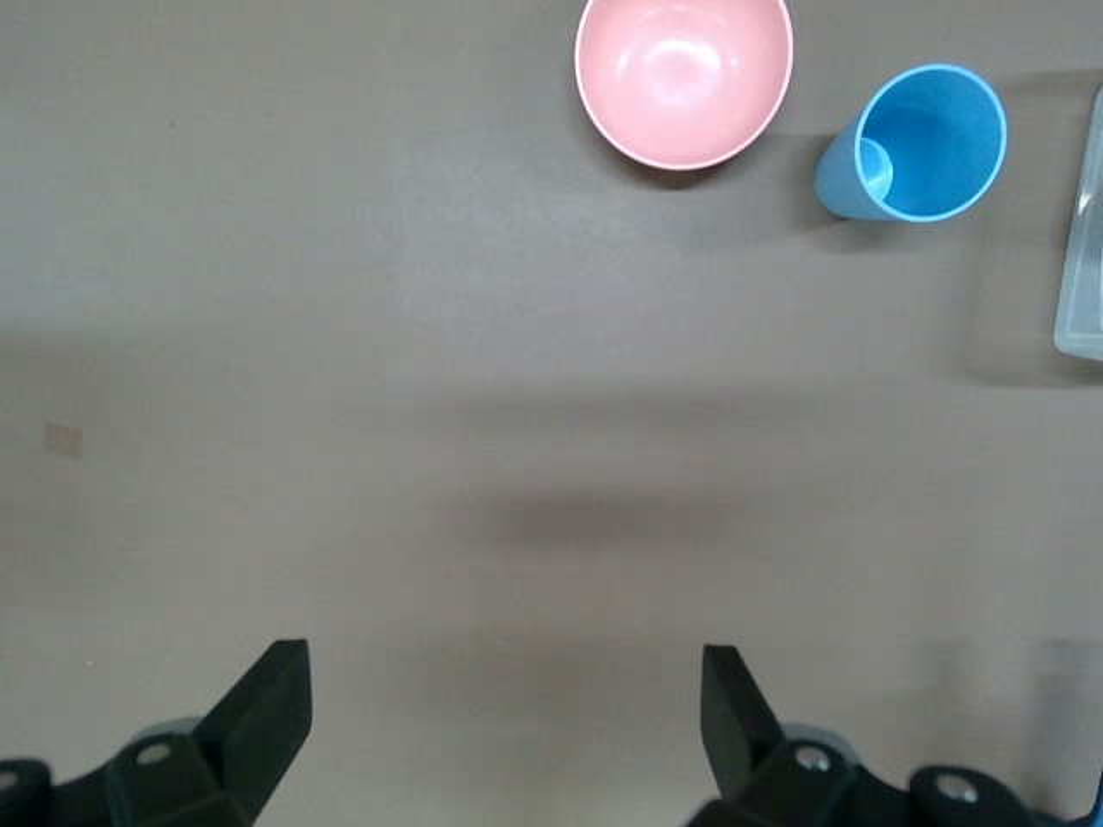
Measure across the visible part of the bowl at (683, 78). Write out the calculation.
Actual size ≈ 13.1 cm
Opposite edges: (578, 85), (786, 85)
Size in pixels = 786 - 578 = 208 px
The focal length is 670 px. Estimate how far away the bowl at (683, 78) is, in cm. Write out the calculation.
Distance = focal length * actual size / size in pixels = 670 * 13.1 / 208 = 42.2 cm
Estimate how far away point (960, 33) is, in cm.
45.3
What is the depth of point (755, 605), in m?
0.531
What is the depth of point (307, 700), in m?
0.150
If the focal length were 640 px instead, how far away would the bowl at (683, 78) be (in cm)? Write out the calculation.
Distance = focal length * actual size / size in pixels = 640 * 13.1 / 208 = 40.3 cm
